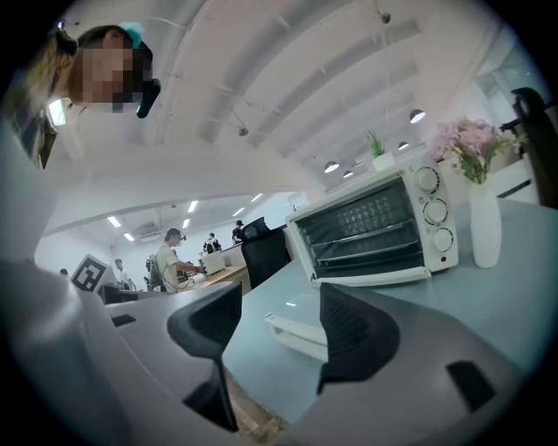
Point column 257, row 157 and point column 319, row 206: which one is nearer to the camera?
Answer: Point column 319, row 206, by the look of it.
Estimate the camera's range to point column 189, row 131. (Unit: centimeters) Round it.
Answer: Estimated at 216 cm.
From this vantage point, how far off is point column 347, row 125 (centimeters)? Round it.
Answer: Approximately 321 cm.
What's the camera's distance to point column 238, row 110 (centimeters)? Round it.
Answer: Close to 220 cm.
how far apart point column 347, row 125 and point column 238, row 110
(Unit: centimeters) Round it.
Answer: Close to 312 cm.
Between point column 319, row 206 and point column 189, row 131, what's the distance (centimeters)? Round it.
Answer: Looks like 329 cm.
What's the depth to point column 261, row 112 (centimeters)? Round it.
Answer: 248 cm, roughly.
